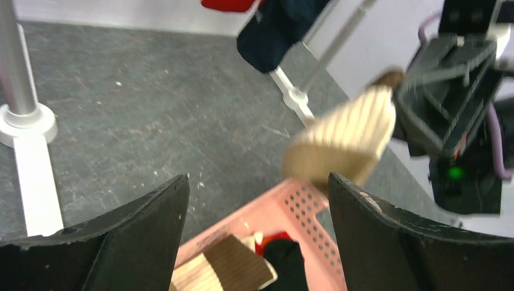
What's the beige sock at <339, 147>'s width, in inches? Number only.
2.0
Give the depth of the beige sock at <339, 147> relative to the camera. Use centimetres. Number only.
17.4
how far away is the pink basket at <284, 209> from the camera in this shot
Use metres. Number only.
0.439
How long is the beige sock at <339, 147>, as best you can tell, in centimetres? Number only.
7.7
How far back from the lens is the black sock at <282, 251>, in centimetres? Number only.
38.1
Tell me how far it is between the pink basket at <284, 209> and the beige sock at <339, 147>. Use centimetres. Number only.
28.6
